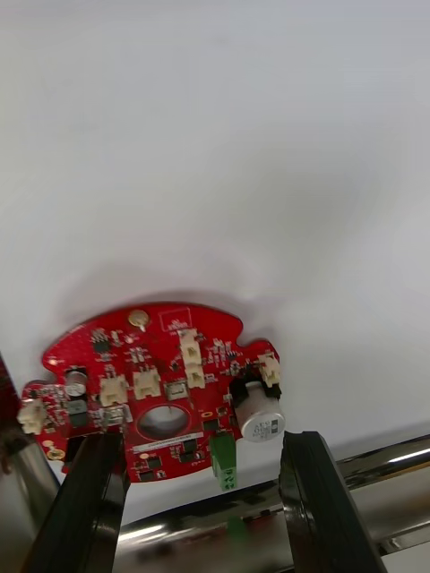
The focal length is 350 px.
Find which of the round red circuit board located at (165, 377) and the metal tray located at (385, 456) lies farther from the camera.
metal tray
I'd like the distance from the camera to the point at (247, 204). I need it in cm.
12.0
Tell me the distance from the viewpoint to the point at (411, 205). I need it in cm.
13.1
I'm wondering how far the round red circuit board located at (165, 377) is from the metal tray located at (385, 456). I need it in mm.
123
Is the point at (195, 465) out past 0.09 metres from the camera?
yes
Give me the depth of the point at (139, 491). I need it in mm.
152
